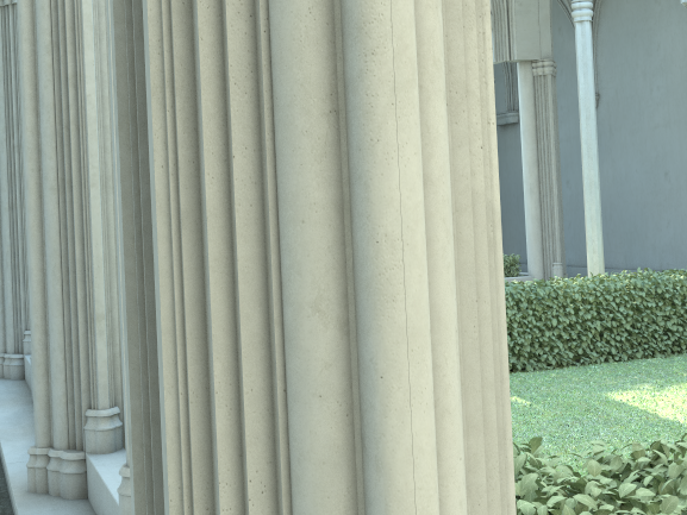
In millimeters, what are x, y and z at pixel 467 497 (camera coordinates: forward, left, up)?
(1988, -228, -443)

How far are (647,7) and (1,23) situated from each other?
584 inches

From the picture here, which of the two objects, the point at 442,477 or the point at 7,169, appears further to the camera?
the point at 7,169

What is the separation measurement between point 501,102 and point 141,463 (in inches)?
968

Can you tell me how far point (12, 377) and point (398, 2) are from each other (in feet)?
28.5

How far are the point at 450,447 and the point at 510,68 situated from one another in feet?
81.2

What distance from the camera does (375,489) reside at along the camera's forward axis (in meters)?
1.78

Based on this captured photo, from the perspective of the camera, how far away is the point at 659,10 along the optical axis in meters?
20.6

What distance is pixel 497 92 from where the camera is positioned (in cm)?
2630

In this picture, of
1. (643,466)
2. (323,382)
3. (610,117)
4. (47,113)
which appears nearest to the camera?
(323,382)

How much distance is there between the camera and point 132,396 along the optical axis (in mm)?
2309

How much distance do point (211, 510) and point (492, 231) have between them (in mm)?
760

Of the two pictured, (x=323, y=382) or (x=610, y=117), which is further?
(x=610, y=117)

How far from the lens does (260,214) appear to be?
1867mm

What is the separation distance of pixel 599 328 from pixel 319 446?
9.44 metres

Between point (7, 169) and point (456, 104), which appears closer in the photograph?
point (456, 104)

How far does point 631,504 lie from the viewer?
305 centimetres

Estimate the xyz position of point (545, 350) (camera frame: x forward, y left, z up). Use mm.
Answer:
(10669, -2021, -922)

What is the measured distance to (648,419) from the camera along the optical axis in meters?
8.06

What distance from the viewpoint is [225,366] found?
1.88 metres

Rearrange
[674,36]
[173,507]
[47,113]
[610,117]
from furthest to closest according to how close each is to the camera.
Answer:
[610,117]
[674,36]
[47,113]
[173,507]

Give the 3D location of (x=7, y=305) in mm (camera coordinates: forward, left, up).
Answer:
(9796, 3116, -439)

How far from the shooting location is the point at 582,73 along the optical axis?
1206 cm
